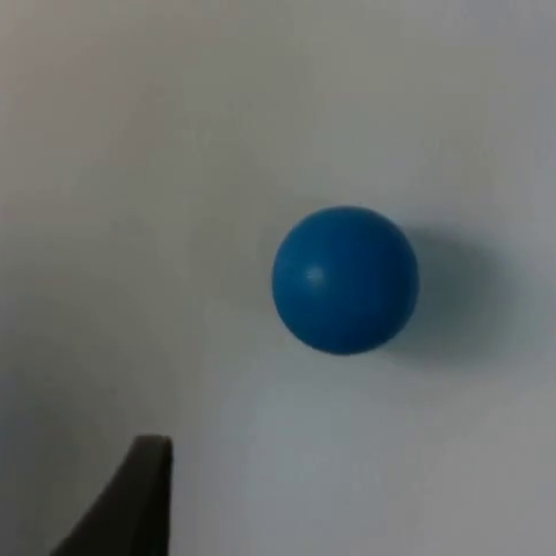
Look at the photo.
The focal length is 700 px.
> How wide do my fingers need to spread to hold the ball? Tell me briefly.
The ball is approximately 4.3 cm in width.
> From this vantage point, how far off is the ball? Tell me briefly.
The z-distance from the camera to the ball is 20.5 cm.
